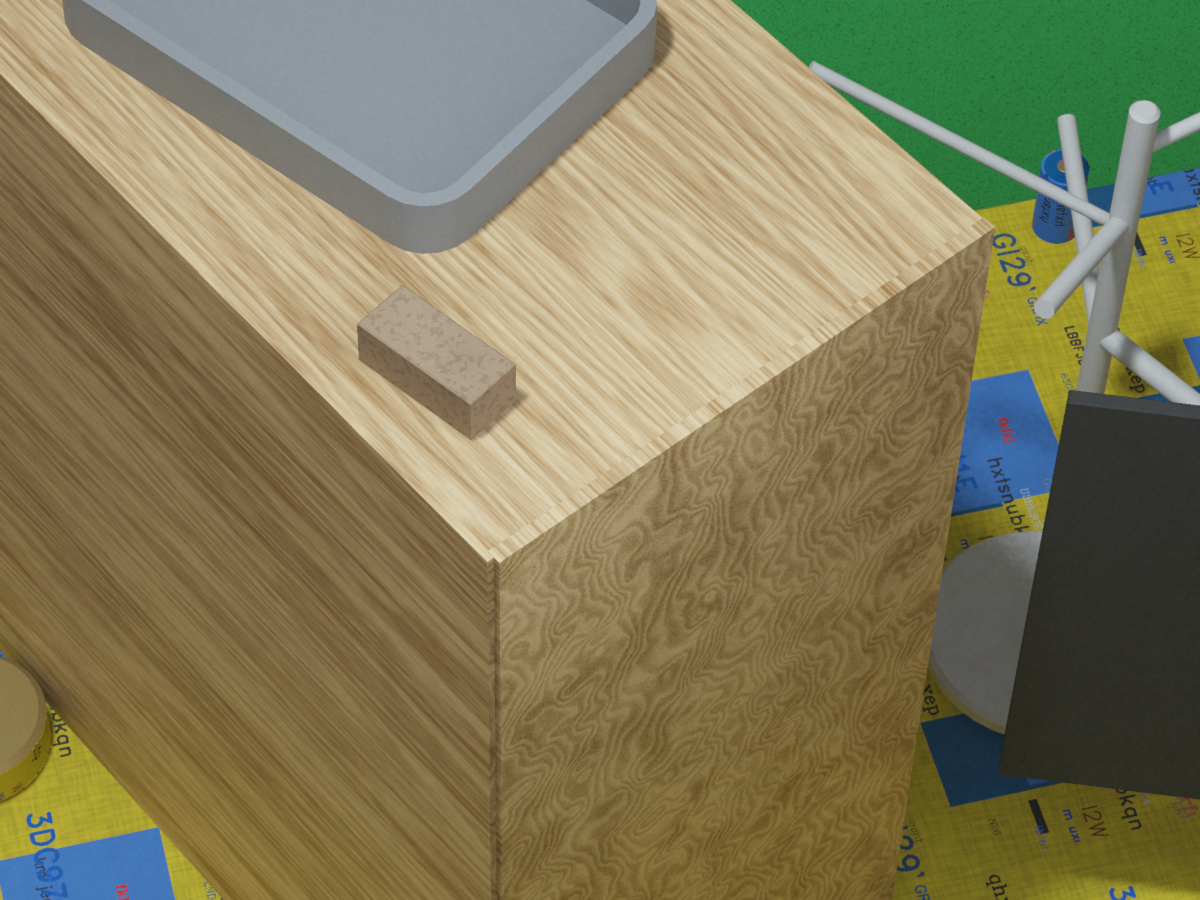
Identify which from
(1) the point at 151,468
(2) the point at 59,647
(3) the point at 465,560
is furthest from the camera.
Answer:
(2) the point at 59,647

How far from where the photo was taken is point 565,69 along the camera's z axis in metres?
1.739

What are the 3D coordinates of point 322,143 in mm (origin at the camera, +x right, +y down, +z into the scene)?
(-118, -131, 1674)

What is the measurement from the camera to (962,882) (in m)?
2.180

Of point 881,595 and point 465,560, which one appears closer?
point 465,560

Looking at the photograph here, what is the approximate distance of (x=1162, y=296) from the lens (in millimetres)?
2429

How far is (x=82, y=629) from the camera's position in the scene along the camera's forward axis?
6.895 ft

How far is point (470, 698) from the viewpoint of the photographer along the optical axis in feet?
5.528

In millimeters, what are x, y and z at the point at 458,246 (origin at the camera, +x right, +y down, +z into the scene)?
(-61, -87, 1682)

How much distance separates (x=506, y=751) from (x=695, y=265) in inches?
8.91

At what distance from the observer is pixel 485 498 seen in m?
1.604

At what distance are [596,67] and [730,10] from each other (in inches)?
3.68

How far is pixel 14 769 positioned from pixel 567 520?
0.674 m

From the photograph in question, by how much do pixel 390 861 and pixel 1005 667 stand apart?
1.614ft

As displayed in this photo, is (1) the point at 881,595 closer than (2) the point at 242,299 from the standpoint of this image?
No

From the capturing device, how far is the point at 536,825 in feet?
5.828

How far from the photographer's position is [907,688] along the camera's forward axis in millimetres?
1973

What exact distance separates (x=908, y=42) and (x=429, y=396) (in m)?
1.264

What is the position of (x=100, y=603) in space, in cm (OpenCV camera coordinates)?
(-26.0, 8.0, 204.9)

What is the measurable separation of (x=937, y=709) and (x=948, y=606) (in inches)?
2.51

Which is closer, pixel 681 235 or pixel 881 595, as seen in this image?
pixel 681 235

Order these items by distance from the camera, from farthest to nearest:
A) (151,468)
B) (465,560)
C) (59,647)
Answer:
(59,647)
(151,468)
(465,560)

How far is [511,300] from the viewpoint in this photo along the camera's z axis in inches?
65.57
